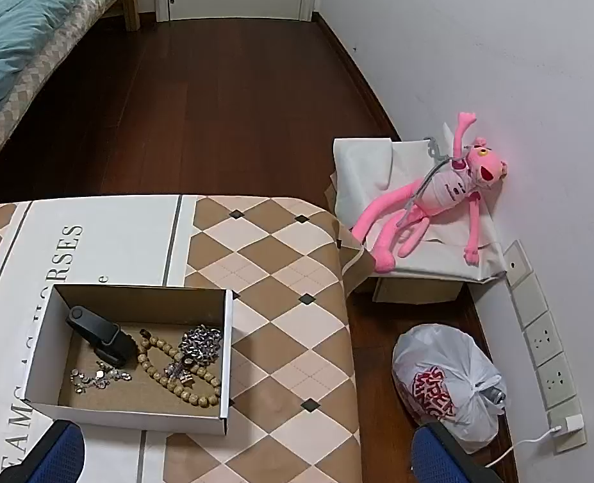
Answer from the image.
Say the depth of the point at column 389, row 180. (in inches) 39.1in, roughly.
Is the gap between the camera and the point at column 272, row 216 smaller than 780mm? yes
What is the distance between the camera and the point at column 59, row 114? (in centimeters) The point at column 59, row 114 sits about 136.3cm away.
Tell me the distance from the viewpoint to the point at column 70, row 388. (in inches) Around 12.9in.
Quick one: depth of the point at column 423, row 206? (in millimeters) Maybe 895mm.
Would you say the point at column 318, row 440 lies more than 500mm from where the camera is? no
